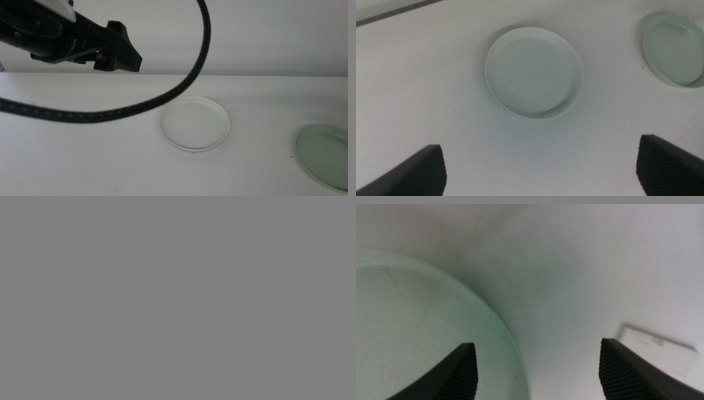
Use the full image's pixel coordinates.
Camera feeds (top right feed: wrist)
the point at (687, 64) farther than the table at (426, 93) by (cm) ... 14
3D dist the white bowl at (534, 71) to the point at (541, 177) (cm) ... 20
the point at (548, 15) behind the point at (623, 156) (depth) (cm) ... 7
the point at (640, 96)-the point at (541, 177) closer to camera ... point at (541, 177)
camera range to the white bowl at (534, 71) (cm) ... 48
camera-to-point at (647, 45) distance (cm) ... 56
